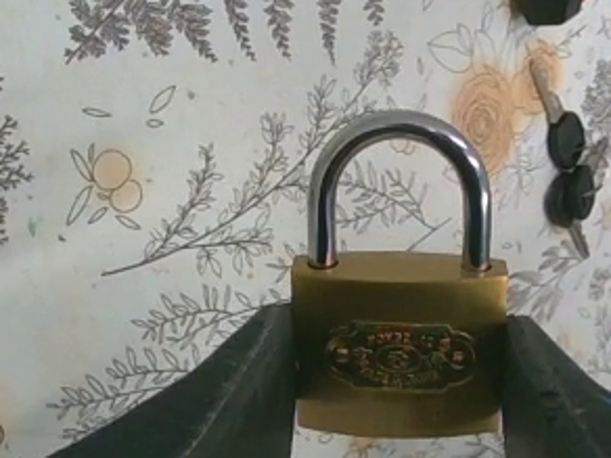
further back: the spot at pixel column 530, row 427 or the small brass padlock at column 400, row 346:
the small brass padlock at column 400, row 346
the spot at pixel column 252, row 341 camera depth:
12.4 cm
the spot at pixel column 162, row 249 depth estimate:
21.5 cm
